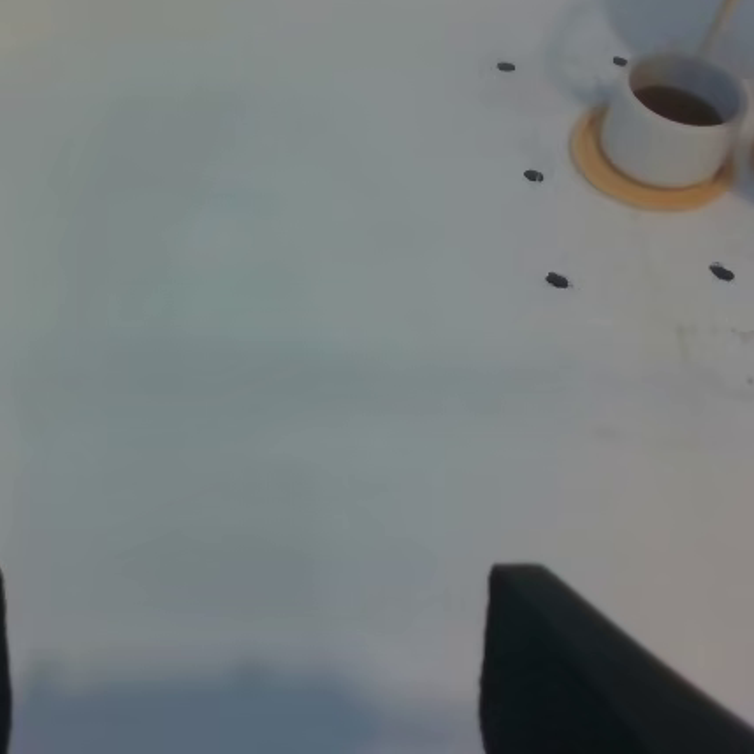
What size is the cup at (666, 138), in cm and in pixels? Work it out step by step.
Physical span ≈ 5.6 cm
Edges: (651, 186), (694, 57)
Span in the image = √((694 - 651)² + (186 - 57)²) = 136 px
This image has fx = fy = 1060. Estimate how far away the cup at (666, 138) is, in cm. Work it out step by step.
Depth = focal length · physical span / span in the image = 1060 · 5.6 / 136 = 43.6 cm
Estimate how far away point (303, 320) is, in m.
0.400
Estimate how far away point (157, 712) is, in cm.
31.1
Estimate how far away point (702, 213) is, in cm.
43.1
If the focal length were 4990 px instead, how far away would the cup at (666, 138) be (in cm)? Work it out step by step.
Depth = focal length · physical span / span in the image = 4990 · 5.6 / 136 = 205.5 cm
